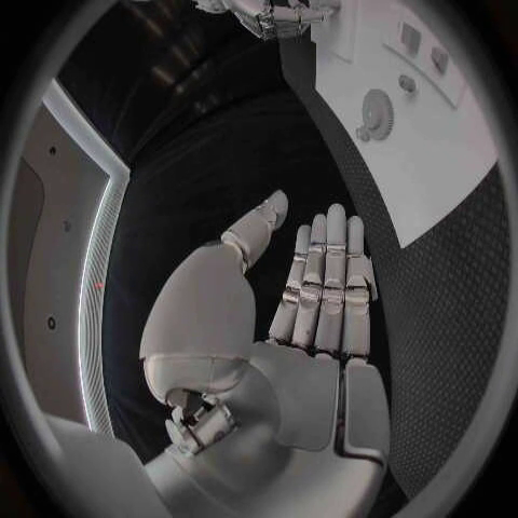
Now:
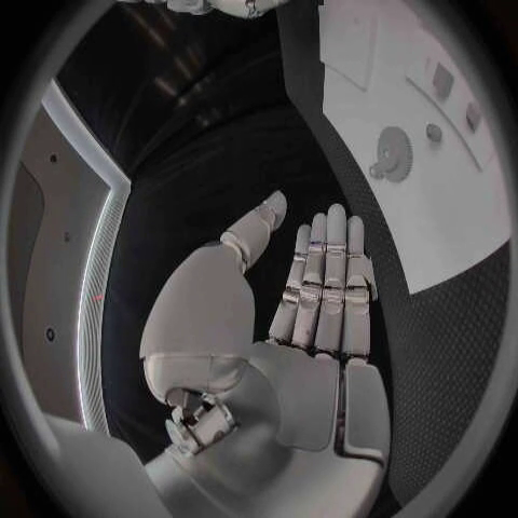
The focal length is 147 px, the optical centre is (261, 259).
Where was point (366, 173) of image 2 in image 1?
[354, 136]
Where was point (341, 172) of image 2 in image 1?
[333, 143]
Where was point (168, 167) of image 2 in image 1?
[167, 154]
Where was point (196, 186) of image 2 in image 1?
[195, 170]
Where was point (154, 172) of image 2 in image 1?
[153, 159]
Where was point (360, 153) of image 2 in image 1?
[349, 121]
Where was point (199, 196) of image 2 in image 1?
[197, 180]
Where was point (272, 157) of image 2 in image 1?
[270, 139]
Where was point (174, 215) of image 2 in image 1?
[173, 199]
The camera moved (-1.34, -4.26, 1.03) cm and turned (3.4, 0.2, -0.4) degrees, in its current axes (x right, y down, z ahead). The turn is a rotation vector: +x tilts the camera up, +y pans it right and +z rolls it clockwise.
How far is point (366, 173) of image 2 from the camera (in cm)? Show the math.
Match in image 1: (354, 136)
Lens distortion: too large to triangulate
Depth ≈ 20.4 cm
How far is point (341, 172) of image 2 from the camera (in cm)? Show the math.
Match in image 1: (333, 143)
Lens distortion: too large to triangulate
Depth ≈ 29.7 cm
